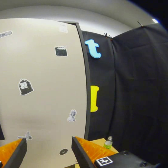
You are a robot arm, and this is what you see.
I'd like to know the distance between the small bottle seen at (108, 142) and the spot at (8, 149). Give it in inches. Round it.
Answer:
26in.
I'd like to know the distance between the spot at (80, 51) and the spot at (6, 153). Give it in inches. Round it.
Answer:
15in.
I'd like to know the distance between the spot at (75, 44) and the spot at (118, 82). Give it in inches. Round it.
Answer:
34in.
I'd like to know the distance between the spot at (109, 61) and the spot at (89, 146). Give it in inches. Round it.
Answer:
44in.
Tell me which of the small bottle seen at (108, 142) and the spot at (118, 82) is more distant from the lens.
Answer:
The spot at (118, 82).
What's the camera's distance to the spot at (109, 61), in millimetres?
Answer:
1105mm.
